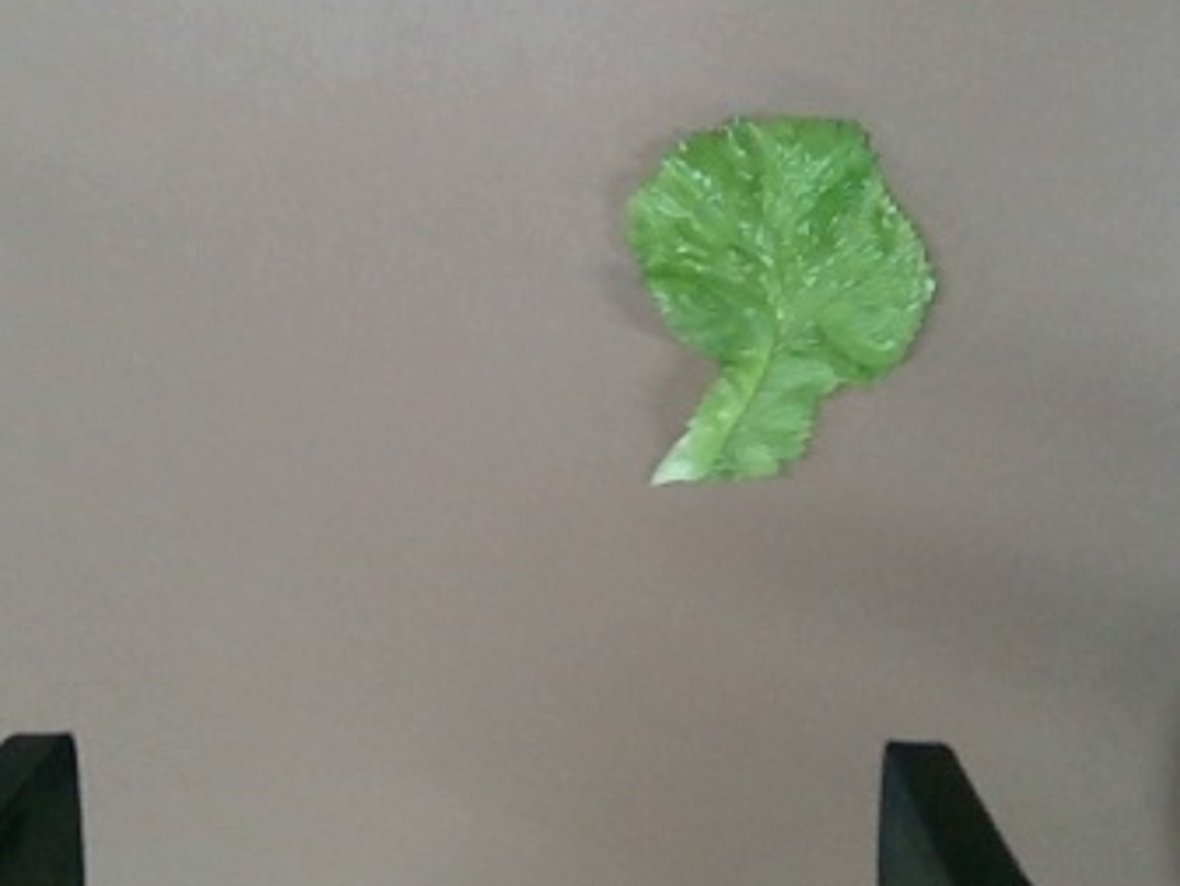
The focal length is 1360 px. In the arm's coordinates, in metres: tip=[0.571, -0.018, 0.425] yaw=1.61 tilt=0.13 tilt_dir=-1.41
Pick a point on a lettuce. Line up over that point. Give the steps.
Lettuce: at (782, 285)
Spot straight below the gripper: (669, 343)
Offset right in the picture ≈ 0.049 m
Offset up in the picture ≈ 0.026 m
Picture right, in the arm's axes = (cos(yaw), sin(yaw)) = (cos(1.61), sin(1.61)) = (-0.039, 0.999)
Picture up, in the arm's axes = (-sin(yaw), cos(yaw)) = (-0.999, -0.039)
Move = offset right × picture right + offset up × picture up = 0.049 × (-0.039, 0.999) + 0.026 × (-0.999, -0.039) = (-0.028, 0.048) m
Goal = tip + move = (0.571, -0.018) + (-0.028, 0.048) = (0.543, 0.030) m
Length of the move = √((-0.028)² + 0.048²) = 0.056 m
Lined up to begin with (within 0.02 m)? 0.056 ≥ 0.02, so no
